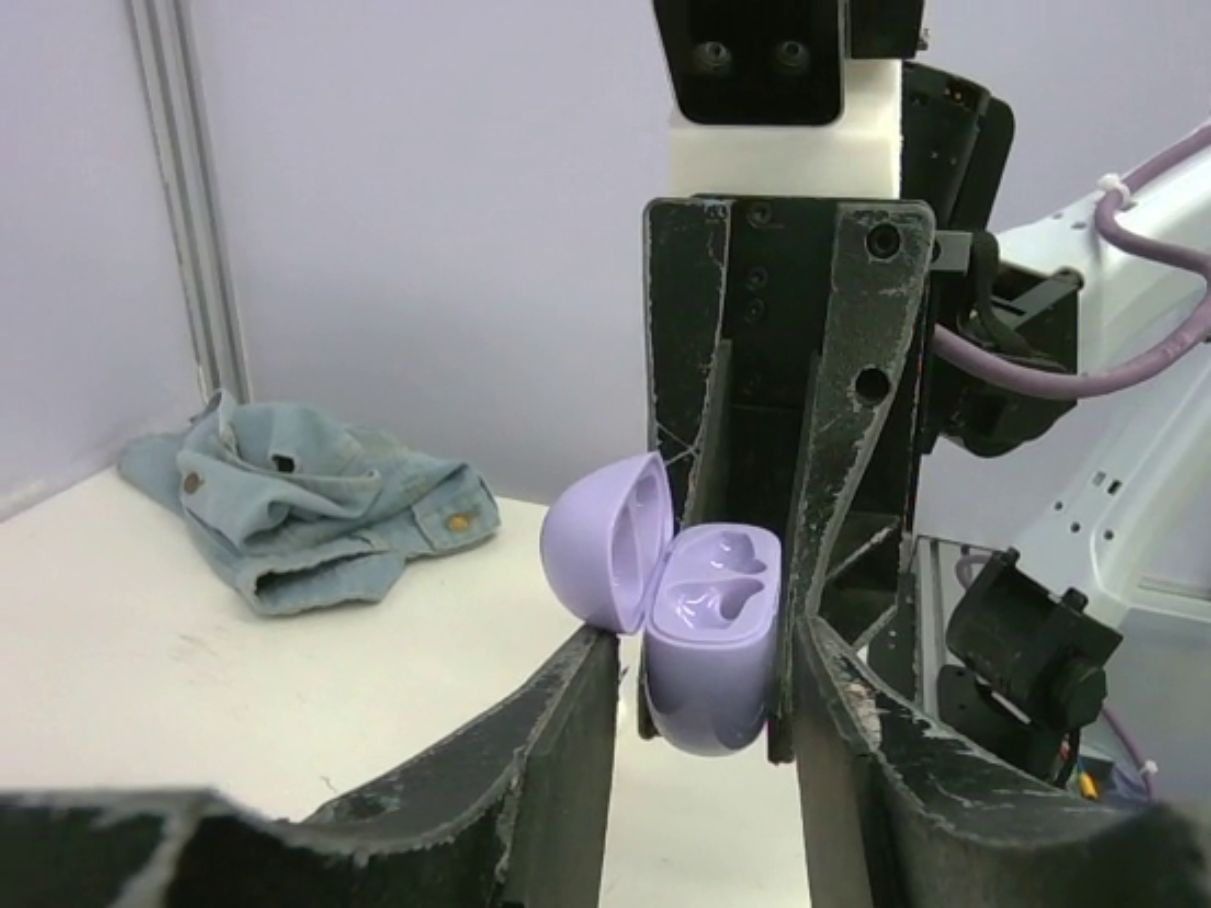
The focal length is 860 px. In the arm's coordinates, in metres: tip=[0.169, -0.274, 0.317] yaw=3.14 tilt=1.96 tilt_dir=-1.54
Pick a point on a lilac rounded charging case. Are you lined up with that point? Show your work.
Lilac rounded charging case: pixel (698, 591)
Where the gripper would land if lowered vertically: (701, 635)
Gap right in the image ≈ -0.001 m
Gap up in the image ≈ 0.005 m
Image right, in the arm's axes = (cos(yaw), sin(yaw)) = (cos(3.14), sin(3.14)) = (-1.000, 0.002)
Image up, in the arm's axes = (-sin(yaw), cos(yaw)) = (-0.002, -1.000)
Move = gap right × image right + gap up × image up = -0.001 × (-1.000, 0.002) + 0.005 × (-0.002, -1.000) = (0.001, -0.005) m
Target = tip + move = (0.169, -0.274) + (0.001, -0.005) = (0.170, -0.279) m
Distance to move = √(0.001² + (-0.005)²) = 0.005 m
Lined up (within 0.02 m)? 0.005 < 0.02, so yes
